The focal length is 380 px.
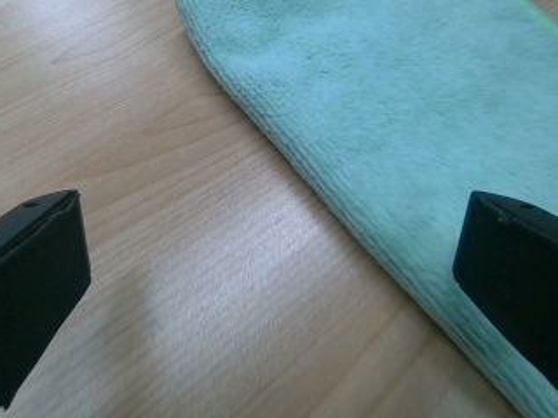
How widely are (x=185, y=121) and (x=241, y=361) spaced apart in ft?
0.28

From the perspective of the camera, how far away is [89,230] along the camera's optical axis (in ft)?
0.39

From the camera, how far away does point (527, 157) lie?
0.13m

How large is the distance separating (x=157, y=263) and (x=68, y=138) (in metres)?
0.06

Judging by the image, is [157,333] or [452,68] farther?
[452,68]

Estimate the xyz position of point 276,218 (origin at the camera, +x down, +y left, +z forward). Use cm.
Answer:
(0.3, 0.1, 12.6)

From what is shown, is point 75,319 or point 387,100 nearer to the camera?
point 75,319

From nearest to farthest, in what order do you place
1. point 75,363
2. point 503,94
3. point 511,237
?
point 511,237
point 75,363
point 503,94

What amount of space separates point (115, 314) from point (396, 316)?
0.08 metres

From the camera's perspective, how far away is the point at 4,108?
13.6 cm

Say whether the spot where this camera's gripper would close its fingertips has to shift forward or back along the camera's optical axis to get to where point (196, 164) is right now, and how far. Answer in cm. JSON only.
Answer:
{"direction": "forward", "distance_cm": 2.0}

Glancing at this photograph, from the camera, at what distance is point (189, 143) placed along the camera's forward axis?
13.6 cm

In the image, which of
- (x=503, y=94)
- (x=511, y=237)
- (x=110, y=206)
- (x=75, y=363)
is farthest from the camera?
(x=503, y=94)

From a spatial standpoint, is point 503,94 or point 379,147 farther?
point 503,94

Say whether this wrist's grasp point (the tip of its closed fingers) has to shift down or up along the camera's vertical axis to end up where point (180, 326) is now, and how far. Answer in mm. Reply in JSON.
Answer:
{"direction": "down", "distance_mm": 32}

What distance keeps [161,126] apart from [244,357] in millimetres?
87

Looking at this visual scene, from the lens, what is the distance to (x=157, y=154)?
133mm

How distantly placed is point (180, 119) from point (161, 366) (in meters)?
0.09

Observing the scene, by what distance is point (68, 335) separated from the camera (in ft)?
0.34

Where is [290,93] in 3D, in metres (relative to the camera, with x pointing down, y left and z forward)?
(-0.041, -0.004, 0.134)

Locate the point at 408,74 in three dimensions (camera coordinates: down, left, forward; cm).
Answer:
(-5.1, -4.8, 14.6)

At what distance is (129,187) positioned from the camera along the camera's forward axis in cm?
12.6

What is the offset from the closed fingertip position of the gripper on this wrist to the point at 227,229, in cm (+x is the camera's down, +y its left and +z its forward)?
(0.4, 1.7, 1.0)

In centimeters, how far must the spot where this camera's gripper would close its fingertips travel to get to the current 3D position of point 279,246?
1.4

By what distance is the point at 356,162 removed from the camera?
11.8 centimetres

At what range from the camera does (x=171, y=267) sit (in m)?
0.12

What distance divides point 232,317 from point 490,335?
67 mm
